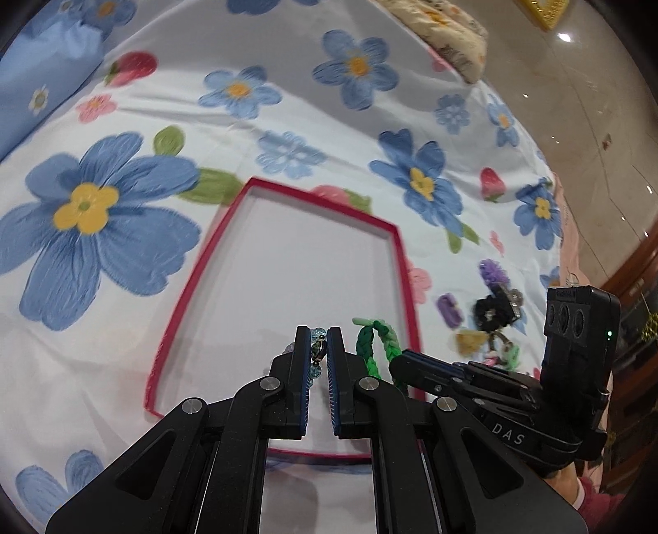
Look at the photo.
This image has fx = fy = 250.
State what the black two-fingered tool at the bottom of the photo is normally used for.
Gripping and picking up objects
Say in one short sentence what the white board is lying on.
The white board is lying on a floral fabric.
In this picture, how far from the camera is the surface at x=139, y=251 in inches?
7.5 in
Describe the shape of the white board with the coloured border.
Rectangular
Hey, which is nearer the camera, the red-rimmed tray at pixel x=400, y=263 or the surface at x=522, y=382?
the surface at x=522, y=382
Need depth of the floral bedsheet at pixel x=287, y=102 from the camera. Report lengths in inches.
15.2 in
